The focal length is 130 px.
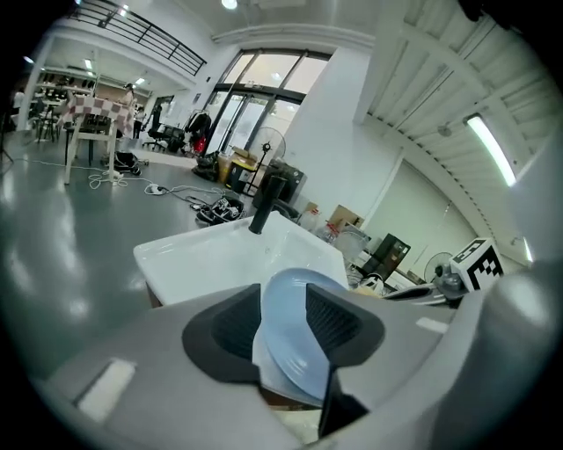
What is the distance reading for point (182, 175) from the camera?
1803 mm

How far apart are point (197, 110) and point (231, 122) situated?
1454mm

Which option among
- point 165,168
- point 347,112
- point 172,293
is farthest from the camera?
point 347,112

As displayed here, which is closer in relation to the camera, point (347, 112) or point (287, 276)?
point (287, 276)

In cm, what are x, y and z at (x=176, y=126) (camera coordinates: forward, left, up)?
(323.6, 370.7, 334.9)

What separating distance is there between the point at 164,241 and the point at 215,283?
0.378 feet

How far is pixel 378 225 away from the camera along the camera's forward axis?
2.43 meters

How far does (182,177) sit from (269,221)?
2.03m

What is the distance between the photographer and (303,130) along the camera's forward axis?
7.919 ft

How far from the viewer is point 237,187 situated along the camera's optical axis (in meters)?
2.39

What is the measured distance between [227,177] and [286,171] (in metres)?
1.23

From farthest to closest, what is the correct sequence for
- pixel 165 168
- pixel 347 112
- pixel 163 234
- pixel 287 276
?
1. pixel 347 112
2. pixel 165 168
3. pixel 163 234
4. pixel 287 276

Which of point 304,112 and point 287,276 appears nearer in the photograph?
point 287,276

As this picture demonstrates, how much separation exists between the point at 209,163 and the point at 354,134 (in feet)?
9.34

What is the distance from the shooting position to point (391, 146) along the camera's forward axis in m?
2.00

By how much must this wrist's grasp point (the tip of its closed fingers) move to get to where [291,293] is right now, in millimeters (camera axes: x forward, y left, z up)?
(110, -6, -74)

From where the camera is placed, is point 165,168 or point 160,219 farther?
point 165,168

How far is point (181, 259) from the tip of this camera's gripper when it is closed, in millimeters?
187

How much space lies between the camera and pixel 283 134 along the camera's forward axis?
2.54 m

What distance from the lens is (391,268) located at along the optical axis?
2021 mm

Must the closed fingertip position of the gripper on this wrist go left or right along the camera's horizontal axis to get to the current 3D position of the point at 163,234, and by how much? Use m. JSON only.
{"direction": "left", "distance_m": 0.839}

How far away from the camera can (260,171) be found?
2.89 meters

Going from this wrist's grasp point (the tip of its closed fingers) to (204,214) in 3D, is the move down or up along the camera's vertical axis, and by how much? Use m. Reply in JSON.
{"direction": "up", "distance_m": 0.134}

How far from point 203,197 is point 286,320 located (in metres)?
1.77

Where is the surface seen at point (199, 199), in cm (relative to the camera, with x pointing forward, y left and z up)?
(143.1, 101.2, 28.4)

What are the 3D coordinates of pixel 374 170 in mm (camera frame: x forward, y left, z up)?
(2214, -1769, 1014)

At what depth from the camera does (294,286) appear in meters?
0.23
